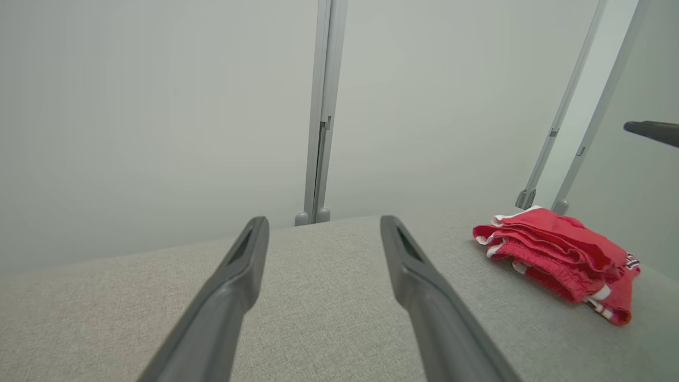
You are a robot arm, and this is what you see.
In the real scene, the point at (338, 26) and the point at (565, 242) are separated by 59 centimetres, point to point.
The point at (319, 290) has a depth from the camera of 32 centimetres.
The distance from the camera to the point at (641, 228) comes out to 84 centimetres.
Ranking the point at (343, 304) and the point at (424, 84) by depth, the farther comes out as the point at (424, 84).
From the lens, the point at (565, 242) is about 36 centimetres away.
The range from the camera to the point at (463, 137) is 95 centimetres.
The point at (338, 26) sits 63 centimetres from the camera.
